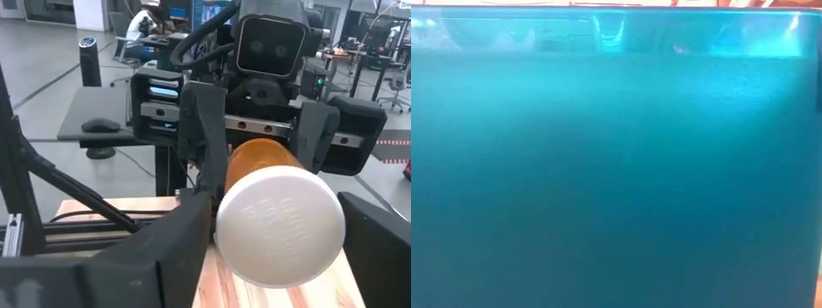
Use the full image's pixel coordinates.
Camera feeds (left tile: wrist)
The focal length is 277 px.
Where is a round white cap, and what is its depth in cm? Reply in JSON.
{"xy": [280, 225], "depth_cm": 9.4}
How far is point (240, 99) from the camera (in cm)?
21.2
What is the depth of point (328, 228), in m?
0.09
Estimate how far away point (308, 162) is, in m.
0.17
